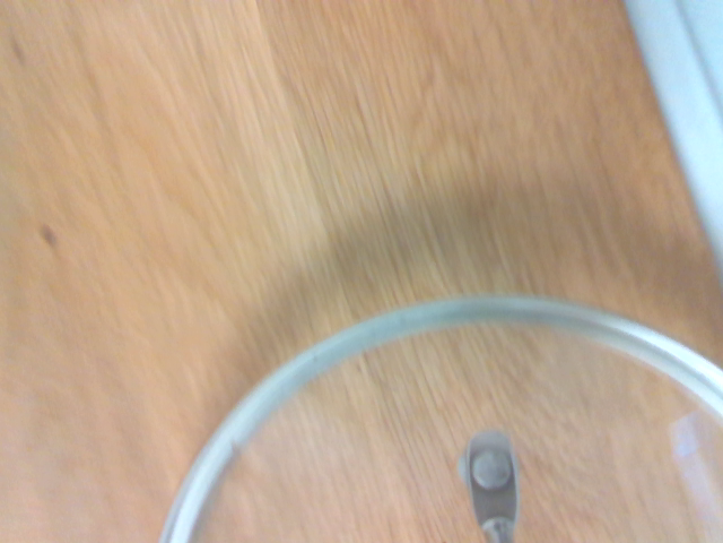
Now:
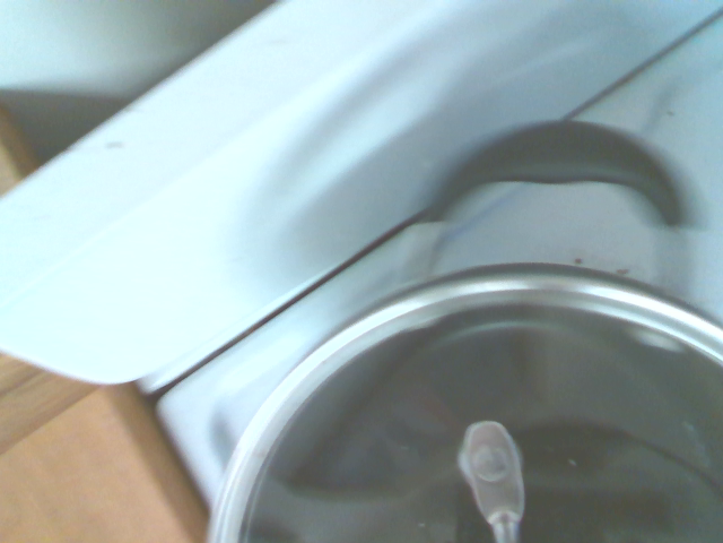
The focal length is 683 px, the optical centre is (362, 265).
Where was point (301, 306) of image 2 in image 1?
out of view
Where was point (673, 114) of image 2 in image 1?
out of view
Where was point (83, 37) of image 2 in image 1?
out of view
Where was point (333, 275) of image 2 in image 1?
out of view
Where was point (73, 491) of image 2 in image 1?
out of view
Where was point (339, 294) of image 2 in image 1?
out of view
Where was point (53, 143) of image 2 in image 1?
out of view
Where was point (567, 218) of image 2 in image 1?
out of view
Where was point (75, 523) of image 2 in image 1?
out of view
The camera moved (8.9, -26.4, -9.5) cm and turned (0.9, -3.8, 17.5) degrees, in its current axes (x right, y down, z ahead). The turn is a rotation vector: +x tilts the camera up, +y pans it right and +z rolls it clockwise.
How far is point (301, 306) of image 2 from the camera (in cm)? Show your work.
Same point in image 1: out of view, so can't triangulate
Depth: about 30.4 cm
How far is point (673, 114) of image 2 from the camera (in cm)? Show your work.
Same point in image 1: out of view, so can't triangulate
Depth: about 28.9 cm
